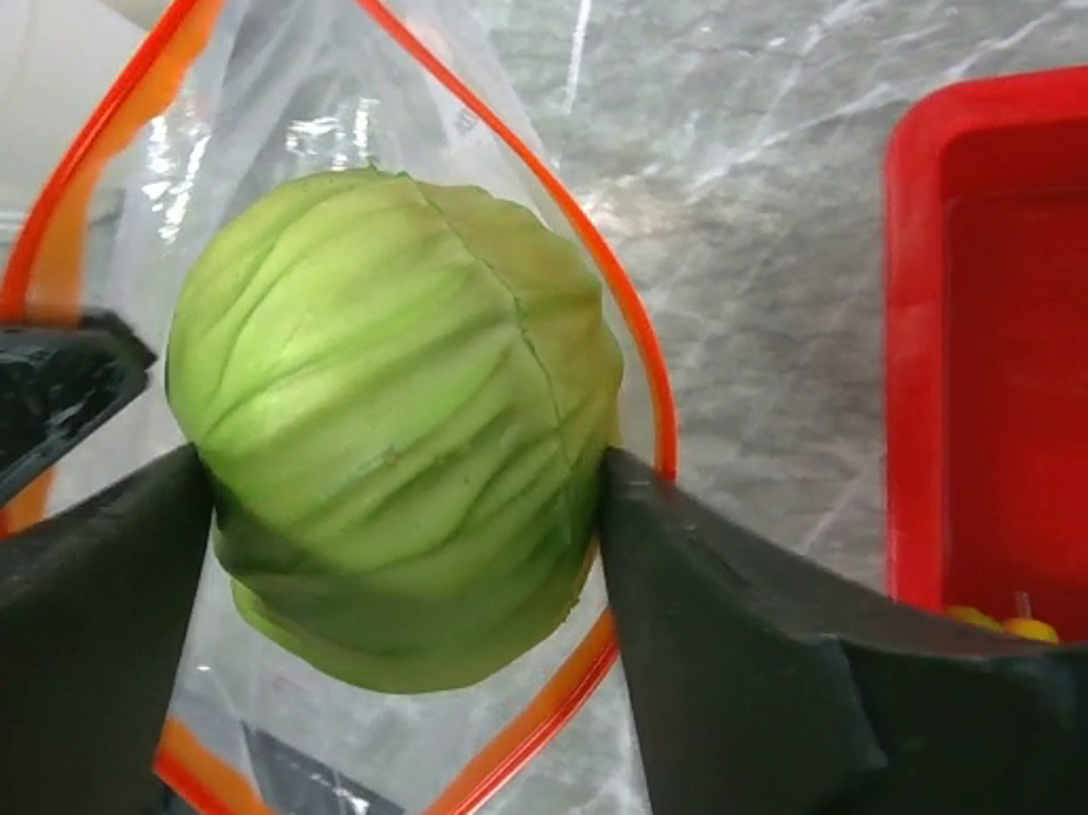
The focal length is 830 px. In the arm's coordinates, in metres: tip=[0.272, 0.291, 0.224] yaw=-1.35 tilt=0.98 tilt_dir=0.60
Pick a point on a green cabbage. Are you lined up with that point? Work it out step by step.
Green cabbage: pixel (396, 349)
Spot straight below the gripper: (400, 468)
Offset right in the picture ≈ 0.014 m
Offset up in the picture ≈ 0.020 m
Picture right, in the arm's axes = (cos(yaw), sin(yaw)) = (cos(-1.35), sin(-1.35)) = (0.219, -0.976)
Picture up, in the arm's axes = (-sin(yaw), cos(yaw)) = (0.976, 0.219)
Move = offset right × picture right + offset up × picture up = 0.014 × (0.219, -0.976) + 0.020 × (0.976, 0.219) = (0.023, -0.009) m
New position = tip + move = (0.272, 0.291) + (0.023, -0.009) = (0.295, 0.282) m
Length of the move = √(0.023² + (-0.009)²) = 0.025 m
Lined up (within 0.02 m)? 0.025 ≥ 0.02, so no
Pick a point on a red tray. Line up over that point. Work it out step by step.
Red tray: pixel (985, 330)
Spot straight below the gripper: (400, 468)
Offset right in the picture ≈ 0.102 m
Offset up in the picture ≈ 0.030 m
Picture right, in the arm's axes = (cos(yaw), sin(yaw)) = (cos(-1.35), sin(-1.35)) = (0.219, -0.976)
Picture up, in the arm's axes = (-sin(yaw), cos(yaw)) = (0.976, 0.219)
Move = offset right × picture right + offset up × picture up = 0.102 × (0.219, -0.976) + 0.030 × (0.976, 0.219) = (0.052, -0.093) m
New position = tip + move = (0.272, 0.291) + (0.052, -0.093) = (0.324, 0.198) m
Length of the move = √(0.052² + (-0.093)²) = 0.107 m
Lined up before the move (within 0.02 m)? 0.107 ≥ 0.02, so no
